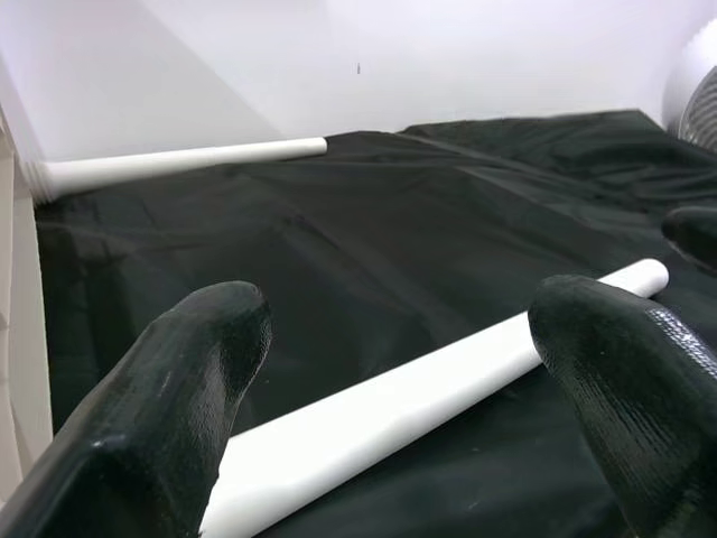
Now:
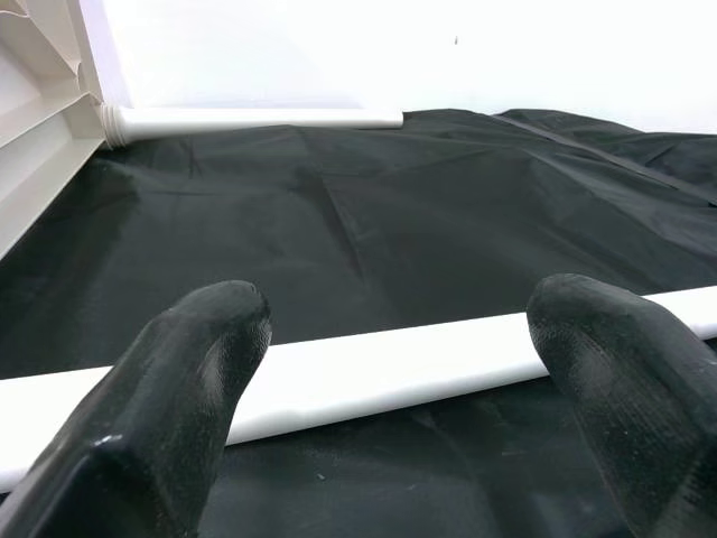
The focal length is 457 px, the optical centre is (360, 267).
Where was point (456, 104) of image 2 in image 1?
[363, 126]
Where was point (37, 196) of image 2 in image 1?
[32, 276]
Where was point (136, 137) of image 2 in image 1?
[64, 191]
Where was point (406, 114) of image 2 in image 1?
[327, 140]
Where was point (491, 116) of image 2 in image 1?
[396, 134]
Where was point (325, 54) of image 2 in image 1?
[242, 88]
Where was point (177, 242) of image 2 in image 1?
hidden
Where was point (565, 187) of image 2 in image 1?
[503, 197]
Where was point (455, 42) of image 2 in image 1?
[357, 70]
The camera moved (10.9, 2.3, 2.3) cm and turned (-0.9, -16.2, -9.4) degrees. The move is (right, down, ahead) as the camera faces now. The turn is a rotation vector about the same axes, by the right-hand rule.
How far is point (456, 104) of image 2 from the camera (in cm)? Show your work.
Same point in image 1: (363, 126)
Lens distortion: small
With the camera's turn undone = (363, 126) rotated by (0.9, 16.2, 9.4) degrees = (521, 124)
Disparity in x = 521 - 456 = 65 px
Pixels from centre = 521 - 360 = 161 px
Depth = (focal length * move right - pixels from centre * move ahead) / disparity = (457 * 10.9 - 161 * 2.3) / 65 = (4981.3 - 370.3) / 65 = 4611 / 65 = 70.9 cm
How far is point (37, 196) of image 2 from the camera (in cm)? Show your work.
Same point in image 1: (32, 276)
Lens distortion: small
With the camera's turn undone = (32, 276) rotated by (0.9, 16.2, 9.4) degrees = (201, 231)
Disparity in x = 201 - 37 = 164 px
Pixels from centre = 201 - 360 = -159 px
Depth = (focal length * move right - pixels from centre * move ahead) / disparity = (457 * 10.9 - (-159) * 2.3) / 164 = (4981.3 - (-365.7)) / 164 = 5347 / 164 = 32.6 cm
